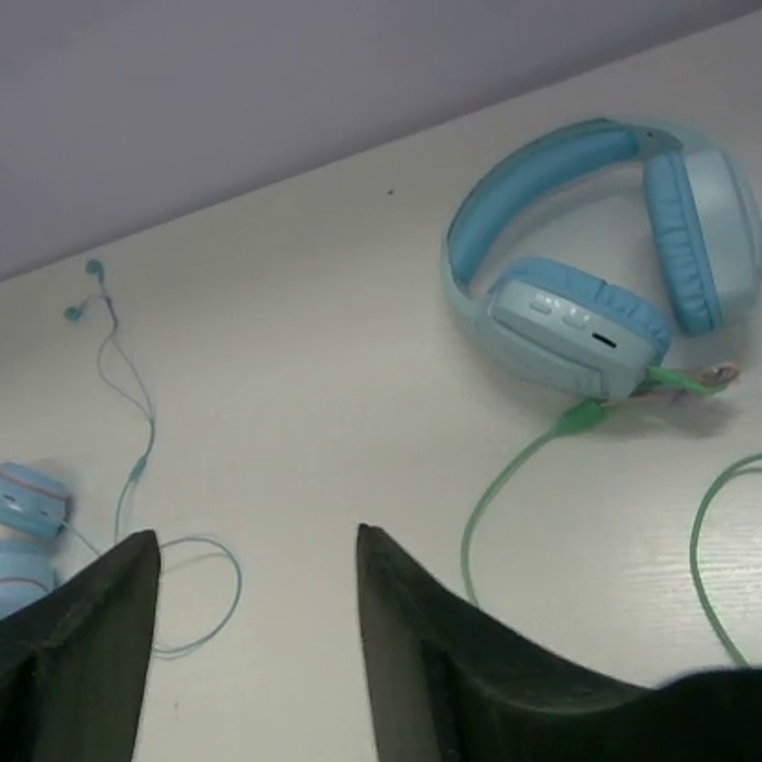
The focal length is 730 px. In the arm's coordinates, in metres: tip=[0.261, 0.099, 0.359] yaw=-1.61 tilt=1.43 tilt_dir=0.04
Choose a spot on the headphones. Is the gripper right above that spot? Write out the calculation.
Headphones: pixel (577, 333)
Where the gripper would land: (593, 752)
Error right in the image ≈ 0.054 m, after correcting for the viewing angle (in raw pixels, the point is left of the landing spot)
Error up in the image ≈ 0.206 m
Image right, in the arm's axes = (cos(yaw), sin(yaw)) = (cos(-1.61), sin(-1.61)) = (-0.039, -0.999)
Image up, in the arm's axes = (-sin(yaw), cos(yaw)) = (0.999, -0.039)
Move = error right × image right + error up × image up = 0.054 × (-0.039, -0.999) + 0.206 × (0.999, -0.039) = (0.204, -0.062) m
Goal = tip + move = (0.261, 0.099) + (0.204, -0.062) = (0.465, 0.037) m
Length of the move = √(0.204² + (-0.062)²) = 0.213 m
Lined up (within 0.02 m)? 0.213 ≥ 0.02, so no
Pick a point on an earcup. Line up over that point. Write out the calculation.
Earcup: pixel (675, 222)
Where the gripper would land: (593, 752)
Error right in the image ≈ 0.119 m
Error up in the image ≈ 0.251 m
Image right, in the arm's axes = (cos(yaw), sin(yaw)) = (cos(-1.61), sin(-1.61)) = (-0.039, -0.999)
Image up, in the arm's axes = (-sin(yaw), cos(yaw)) = (0.999, -0.039)
Move = error right × image right + error up × image up = 0.119 × (-0.039, -0.999) + 0.251 × (0.999, -0.039) = (0.246, -0.129) m
Goal = tip + move = (0.261, 0.099) + (0.246, -0.129) = (0.507, -0.030) m
Length of the move = √(0.246² + (-0.129)²) = 0.278 m
Already lined up (within 0.02 m)? 0.278 ≥ 0.02, so no
